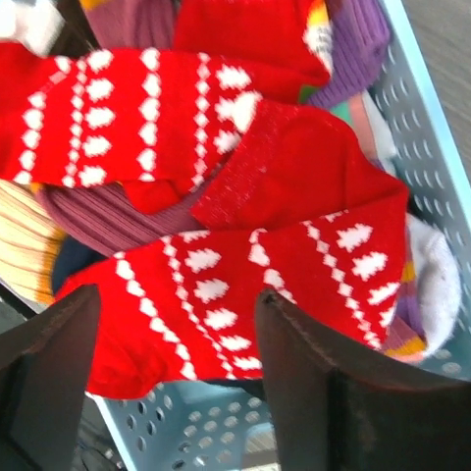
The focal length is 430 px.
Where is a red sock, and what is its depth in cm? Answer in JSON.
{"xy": [113, 117], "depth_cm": 20.0}
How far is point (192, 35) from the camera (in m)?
0.20
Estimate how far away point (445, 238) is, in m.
0.20
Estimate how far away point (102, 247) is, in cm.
20.7
